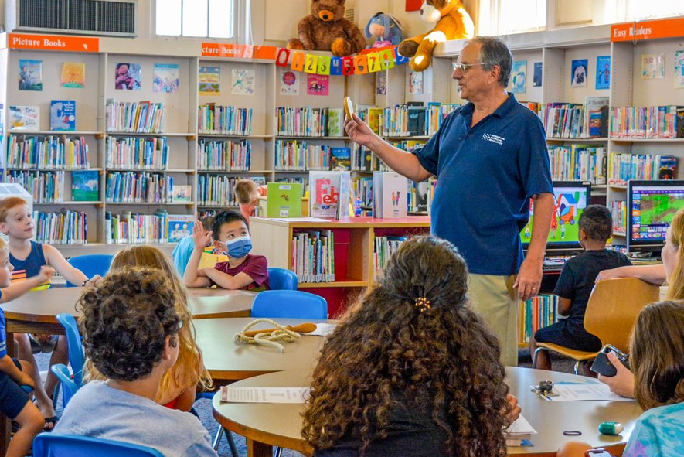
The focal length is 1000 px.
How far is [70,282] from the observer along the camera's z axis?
16.3ft

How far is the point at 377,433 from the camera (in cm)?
184

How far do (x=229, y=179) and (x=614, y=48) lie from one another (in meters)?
4.45

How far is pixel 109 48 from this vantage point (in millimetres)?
9944

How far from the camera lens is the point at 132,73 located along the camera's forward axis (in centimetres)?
1029

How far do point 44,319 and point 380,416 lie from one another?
239 cm

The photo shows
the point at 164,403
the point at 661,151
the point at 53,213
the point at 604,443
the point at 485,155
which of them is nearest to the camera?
the point at 604,443

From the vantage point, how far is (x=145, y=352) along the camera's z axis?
216 centimetres

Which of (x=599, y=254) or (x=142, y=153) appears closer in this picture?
(x=599, y=254)

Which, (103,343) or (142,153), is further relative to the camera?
(142,153)

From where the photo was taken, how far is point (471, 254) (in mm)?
3453

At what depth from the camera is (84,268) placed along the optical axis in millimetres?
5420

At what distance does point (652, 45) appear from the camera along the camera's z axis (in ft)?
25.9

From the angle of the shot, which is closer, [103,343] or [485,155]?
[103,343]

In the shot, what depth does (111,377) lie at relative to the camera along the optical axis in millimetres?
2181

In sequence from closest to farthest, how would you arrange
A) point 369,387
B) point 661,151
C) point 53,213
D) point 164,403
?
point 369,387
point 164,403
point 661,151
point 53,213

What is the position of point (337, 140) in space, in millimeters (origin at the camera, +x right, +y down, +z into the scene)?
(-52, -997, 11267)

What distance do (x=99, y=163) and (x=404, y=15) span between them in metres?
3.58

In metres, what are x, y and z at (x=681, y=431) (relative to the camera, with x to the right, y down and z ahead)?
(0.68, 0.41, 1.97)

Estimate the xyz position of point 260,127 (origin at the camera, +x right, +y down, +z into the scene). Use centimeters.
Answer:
(-88, -110, 1089)

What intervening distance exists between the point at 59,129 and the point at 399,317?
858 cm

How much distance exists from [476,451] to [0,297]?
2.86m

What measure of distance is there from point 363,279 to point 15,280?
218 cm
